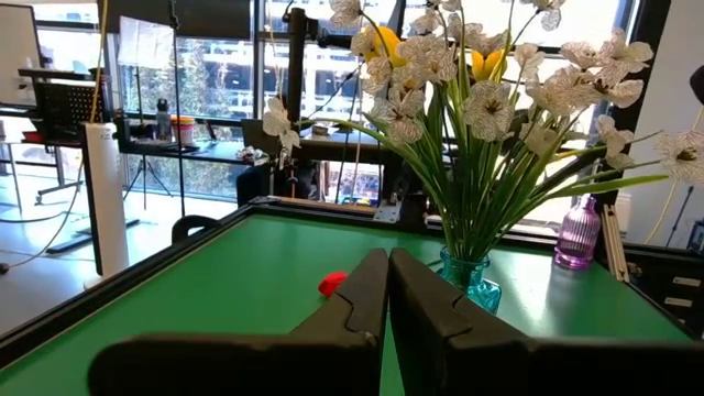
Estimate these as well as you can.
1. From the camera's viewpoint, is pixel (617, 119) closer in than pixel (134, 55)?
[a] Yes
[b] No
a
2. From the camera's viewpoint, is pixel (54, 230) closer in than pixel (42, 177)?
[a] Yes
[b] No
a
3. From the camera's viewpoint, is pixel (55, 230) closer in than pixel (466, 163)?
[a] Yes
[b] No
b
4. please estimate depth for pixel (220, 250)
[a] 9.1 feet
[b] 19.4 feet
[c] 2.0 feet
[d] 4.2 feet
c
5. Checking: how far is pixel (134, 55) from pixel (617, 119)?
[a] 11.5 feet
[b] 18.4 feet
[c] 29.6 feet
[d] 47.4 feet
a
